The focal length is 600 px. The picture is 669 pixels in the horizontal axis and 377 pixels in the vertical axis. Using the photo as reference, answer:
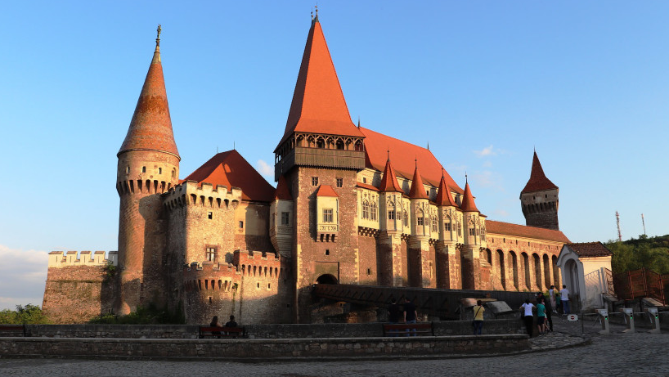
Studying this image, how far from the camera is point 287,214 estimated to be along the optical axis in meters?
43.4

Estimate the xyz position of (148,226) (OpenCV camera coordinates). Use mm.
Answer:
(-12948, 2674, 41951)

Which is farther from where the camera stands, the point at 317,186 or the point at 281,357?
the point at 317,186

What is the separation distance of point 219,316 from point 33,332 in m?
17.2

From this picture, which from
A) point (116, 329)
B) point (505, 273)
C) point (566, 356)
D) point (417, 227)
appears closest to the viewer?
point (566, 356)

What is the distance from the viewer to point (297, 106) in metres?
47.8

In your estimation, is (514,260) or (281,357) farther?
(514,260)

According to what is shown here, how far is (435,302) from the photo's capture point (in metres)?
27.2

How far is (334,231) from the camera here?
4299cm

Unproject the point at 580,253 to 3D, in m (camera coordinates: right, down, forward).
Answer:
(11.36, 2.99, 27.97)

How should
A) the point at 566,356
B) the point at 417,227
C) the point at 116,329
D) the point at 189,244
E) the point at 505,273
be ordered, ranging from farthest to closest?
the point at 505,273 → the point at 417,227 → the point at 189,244 → the point at 116,329 → the point at 566,356

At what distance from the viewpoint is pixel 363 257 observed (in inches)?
1779

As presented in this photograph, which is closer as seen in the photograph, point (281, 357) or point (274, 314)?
point (281, 357)

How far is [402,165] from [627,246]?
3566 cm

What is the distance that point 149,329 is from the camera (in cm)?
2006

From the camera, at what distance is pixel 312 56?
49.7 m

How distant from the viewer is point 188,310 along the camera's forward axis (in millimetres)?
37546

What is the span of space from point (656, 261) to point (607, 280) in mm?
43938

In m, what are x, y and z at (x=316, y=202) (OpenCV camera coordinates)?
(-1.26, 0.99, 43.24)

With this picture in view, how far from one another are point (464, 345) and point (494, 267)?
46.7 m

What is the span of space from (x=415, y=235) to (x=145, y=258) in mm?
21105

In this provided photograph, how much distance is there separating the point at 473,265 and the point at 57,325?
39.2 meters

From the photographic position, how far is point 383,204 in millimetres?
47674
